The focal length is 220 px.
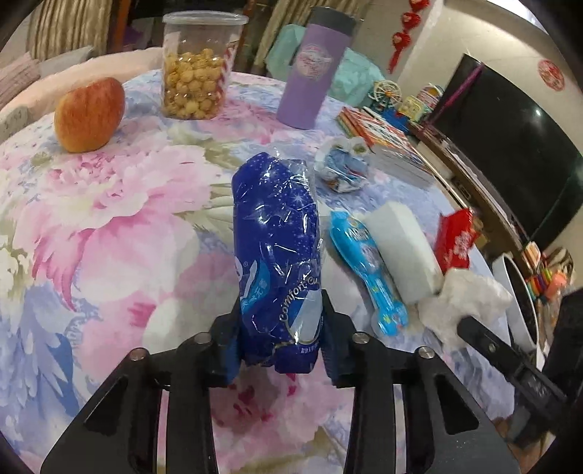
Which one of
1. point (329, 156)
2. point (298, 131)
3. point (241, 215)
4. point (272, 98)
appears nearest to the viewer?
point (241, 215)

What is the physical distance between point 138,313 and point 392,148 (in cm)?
39.0

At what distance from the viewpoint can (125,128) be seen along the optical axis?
0.201 meters

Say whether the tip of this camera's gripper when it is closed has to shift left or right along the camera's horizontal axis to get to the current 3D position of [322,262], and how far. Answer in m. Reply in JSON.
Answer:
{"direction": "right", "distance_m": 0.030}

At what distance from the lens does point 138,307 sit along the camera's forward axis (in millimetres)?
105

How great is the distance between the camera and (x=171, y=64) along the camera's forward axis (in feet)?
0.597

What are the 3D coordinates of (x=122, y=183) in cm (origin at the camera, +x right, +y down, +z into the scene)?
(-13.2, -4.7, 15.0)

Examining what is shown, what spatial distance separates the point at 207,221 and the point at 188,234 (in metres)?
0.018

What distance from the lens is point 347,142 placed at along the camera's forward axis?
23.4cm

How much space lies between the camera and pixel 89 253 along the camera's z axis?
0.108 metres

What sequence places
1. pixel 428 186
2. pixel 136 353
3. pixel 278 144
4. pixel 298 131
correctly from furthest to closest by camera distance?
pixel 428 186 > pixel 298 131 > pixel 278 144 > pixel 136 353

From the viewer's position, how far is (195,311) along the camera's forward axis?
116 millimetres

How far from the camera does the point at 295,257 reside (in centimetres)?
9.0

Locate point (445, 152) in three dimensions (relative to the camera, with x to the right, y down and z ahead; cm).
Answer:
(102.8, -54.4, 104.9)

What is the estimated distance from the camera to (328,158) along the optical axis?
0.731 feet

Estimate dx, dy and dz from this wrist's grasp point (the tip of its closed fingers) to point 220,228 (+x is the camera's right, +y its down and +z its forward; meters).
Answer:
(-0.041, -0.043, 0.022)

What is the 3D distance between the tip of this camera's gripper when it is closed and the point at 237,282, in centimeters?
2.8

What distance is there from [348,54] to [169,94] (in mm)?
2094

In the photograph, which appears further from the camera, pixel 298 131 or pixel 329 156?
pixel 298 131

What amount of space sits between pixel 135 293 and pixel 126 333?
25 millimetres

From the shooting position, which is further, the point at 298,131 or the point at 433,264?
the point at 298,131

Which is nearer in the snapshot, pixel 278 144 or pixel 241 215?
pixel 241 215

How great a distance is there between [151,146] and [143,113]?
0.103 meters

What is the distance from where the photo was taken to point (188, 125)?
0.774ft

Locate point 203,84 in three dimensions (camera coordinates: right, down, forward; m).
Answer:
(-0.095, -0.191, 0.215)

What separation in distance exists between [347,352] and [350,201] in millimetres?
179

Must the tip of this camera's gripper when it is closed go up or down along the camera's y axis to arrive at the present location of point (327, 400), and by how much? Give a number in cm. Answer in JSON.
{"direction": "down", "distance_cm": 5.8}
